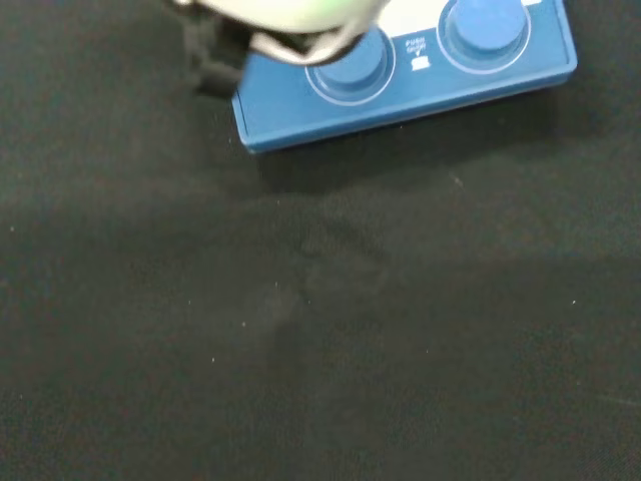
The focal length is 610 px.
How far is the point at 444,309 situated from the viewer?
0.870 feet

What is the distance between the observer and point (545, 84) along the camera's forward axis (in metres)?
0.288

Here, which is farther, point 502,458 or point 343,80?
point 343,80

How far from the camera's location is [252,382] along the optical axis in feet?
0.853

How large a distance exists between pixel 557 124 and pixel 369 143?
0.091 metres

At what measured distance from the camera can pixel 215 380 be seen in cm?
26.2

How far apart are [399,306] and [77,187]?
17.6 centimetres

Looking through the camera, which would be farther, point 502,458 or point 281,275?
point 281,275

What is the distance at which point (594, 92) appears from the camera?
30.5cm

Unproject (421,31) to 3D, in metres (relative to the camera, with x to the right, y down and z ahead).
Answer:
(0.047, -0.102, 0.298)

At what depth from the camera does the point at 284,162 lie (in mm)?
309

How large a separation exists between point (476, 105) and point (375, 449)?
0.175m

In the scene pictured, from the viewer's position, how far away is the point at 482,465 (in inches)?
9.24

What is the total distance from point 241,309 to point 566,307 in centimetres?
14.0

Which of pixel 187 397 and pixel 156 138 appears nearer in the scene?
pixel 187 397

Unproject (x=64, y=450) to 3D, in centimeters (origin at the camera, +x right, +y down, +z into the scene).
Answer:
(-10.8, 8.7, 25.7)

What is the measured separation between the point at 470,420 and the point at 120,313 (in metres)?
0.161

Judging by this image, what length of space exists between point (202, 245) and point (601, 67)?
0.717 ft

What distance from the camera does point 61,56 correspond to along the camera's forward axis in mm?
360

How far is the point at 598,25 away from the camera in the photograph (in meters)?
0.324

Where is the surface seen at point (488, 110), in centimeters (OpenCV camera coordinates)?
(8.3, -6.6, 30.9)
